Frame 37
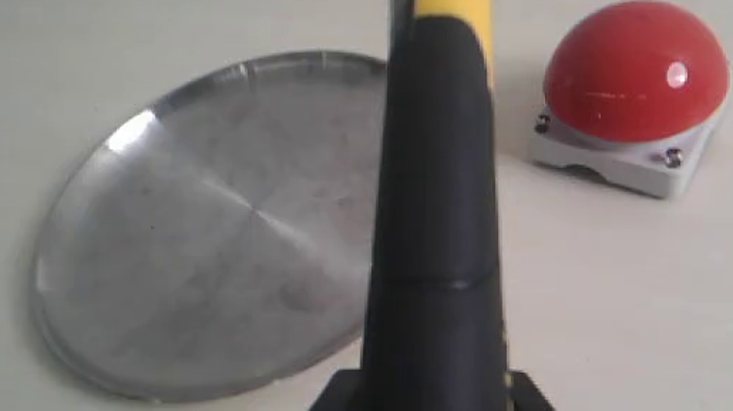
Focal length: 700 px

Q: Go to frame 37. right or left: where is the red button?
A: right
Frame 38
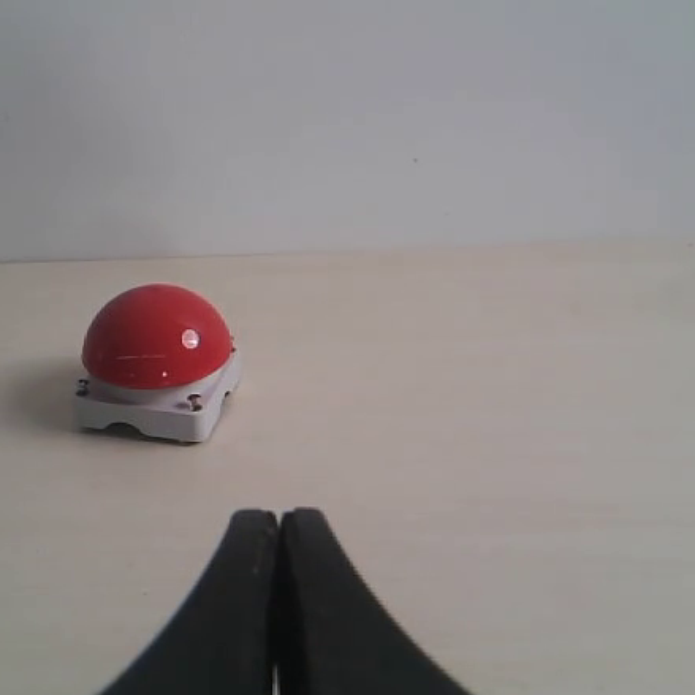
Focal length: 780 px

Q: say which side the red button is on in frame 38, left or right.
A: left
